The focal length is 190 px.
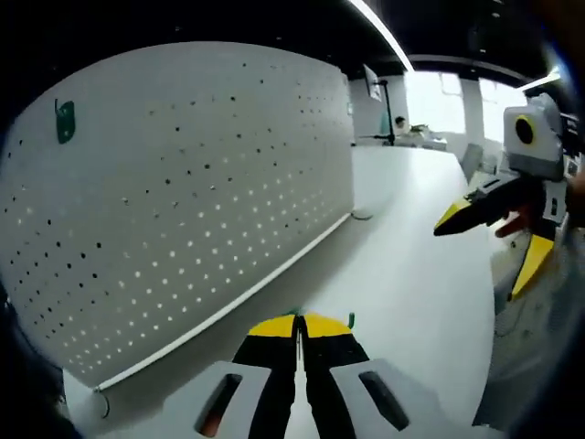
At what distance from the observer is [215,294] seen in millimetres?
246

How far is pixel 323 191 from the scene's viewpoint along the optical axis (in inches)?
14.96

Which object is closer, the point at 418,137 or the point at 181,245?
the point at 181,245

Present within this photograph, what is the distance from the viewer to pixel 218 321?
24.8 cm

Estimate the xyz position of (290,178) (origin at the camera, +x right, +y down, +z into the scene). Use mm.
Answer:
(-9, -72, 306)

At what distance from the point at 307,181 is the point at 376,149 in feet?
4.64

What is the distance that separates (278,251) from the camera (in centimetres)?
32.3

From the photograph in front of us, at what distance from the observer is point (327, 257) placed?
1.159 feet

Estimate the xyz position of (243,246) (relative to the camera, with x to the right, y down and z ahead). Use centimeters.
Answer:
(-7.4, 3.2, 26.8)

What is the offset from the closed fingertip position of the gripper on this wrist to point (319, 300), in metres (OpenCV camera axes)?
(0.037, 0.061, 0.142)

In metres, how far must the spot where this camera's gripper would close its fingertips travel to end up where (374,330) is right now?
0.15

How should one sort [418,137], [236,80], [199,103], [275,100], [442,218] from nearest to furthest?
1. [442,218]
2. [199,103]
3. [236,80]
4. [275,100]
5. [418,137]

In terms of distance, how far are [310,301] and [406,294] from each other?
14.4 centimetres

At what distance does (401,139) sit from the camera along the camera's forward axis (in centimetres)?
267.6

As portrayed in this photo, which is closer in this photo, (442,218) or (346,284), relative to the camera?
(442,218)

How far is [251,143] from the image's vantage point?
0.781 ft

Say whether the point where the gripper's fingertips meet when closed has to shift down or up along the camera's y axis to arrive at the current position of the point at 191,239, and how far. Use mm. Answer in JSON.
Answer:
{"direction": "up", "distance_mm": 32}

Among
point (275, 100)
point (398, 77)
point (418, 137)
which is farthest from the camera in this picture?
point (398, 77)

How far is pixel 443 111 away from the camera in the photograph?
3.09 metres

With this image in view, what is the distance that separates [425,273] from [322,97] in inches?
14.55

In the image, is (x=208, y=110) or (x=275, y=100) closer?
(x=208, y=110)

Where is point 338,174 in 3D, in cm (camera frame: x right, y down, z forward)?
(9.4, -10.8, 41.0)

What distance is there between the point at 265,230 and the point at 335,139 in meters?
0.24

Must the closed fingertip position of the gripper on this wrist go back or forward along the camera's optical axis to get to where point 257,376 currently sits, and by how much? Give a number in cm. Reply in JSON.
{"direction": "back", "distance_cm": 7.5}

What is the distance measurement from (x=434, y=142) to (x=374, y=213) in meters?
2.98

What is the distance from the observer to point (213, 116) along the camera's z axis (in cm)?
18.9

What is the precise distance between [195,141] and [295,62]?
22.5cm
